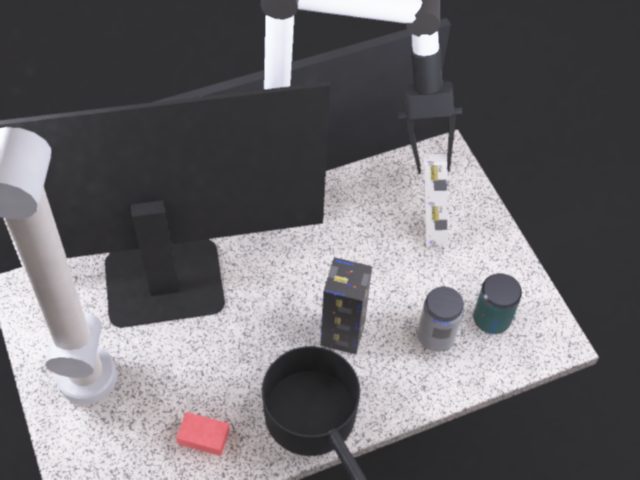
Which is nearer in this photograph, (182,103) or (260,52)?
(182,103)

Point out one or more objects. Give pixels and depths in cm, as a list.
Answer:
- box (345, 305): 170.1 cm
- jar (440, 318): 174.6 cm

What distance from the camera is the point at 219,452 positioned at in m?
1.72

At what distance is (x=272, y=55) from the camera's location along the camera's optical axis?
1.60 meters

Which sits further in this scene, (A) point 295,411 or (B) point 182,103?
(A) point 295,411

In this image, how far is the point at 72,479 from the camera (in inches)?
67.01

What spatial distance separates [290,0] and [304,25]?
2.13m

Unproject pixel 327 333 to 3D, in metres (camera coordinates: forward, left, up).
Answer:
(1.803, -0.014, -0.170)

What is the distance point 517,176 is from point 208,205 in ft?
5.65

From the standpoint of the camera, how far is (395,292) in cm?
191.9

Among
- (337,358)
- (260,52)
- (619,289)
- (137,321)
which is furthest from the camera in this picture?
(260,52)

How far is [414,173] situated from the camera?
6.815 feet

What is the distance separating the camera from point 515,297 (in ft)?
5.88

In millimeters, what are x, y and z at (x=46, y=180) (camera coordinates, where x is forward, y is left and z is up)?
(1585, 437, 95)

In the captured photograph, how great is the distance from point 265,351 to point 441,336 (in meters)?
0.33

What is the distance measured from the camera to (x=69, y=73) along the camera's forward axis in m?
3.42

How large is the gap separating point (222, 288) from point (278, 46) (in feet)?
1.74

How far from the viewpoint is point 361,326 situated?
1797 millimetres
